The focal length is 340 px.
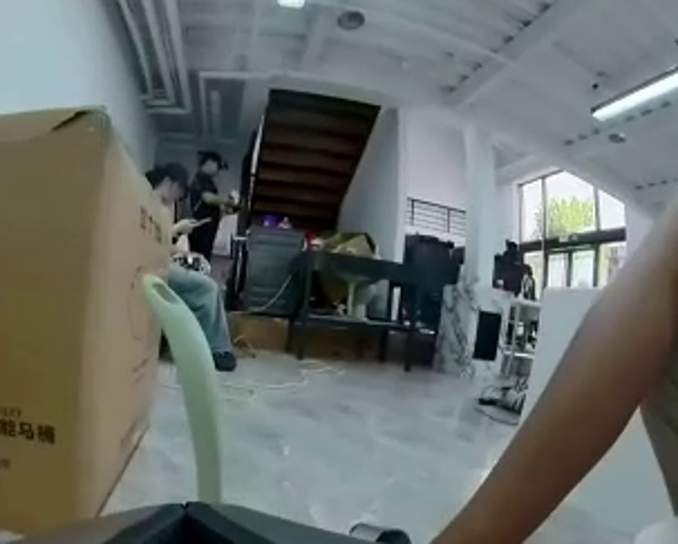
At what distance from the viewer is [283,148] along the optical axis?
4.188 metres

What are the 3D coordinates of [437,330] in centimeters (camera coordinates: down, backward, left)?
(55.5, -358.5, -100.1)

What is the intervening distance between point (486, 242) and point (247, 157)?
3056 mm

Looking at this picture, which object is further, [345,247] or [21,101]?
[345,247]

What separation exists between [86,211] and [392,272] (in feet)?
8.586

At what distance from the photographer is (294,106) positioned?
3.815 meters

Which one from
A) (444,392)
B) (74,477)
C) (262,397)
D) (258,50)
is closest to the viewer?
(74,477)

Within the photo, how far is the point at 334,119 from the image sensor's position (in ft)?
13.252

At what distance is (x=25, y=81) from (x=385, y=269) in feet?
8.591

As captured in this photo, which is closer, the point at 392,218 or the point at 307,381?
the point at 307,381

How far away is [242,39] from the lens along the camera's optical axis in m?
2.916

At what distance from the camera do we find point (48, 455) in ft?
0.964

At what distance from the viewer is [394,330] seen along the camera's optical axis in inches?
120.57

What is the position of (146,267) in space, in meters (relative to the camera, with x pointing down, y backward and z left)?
(-0.019, -0.545, 0.338)

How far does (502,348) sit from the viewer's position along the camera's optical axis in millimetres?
3324

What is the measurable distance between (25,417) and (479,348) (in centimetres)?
342.4

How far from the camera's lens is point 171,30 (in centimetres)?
221.1

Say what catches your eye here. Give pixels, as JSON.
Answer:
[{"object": "handle", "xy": [200, 404]}]
